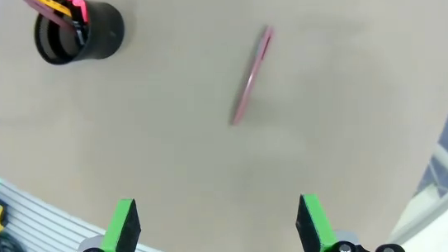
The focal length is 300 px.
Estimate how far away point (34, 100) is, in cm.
43.7
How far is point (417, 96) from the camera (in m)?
0.368
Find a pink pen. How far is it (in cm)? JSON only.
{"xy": [269, 32], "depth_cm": 37.1}
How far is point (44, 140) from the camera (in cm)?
45.2
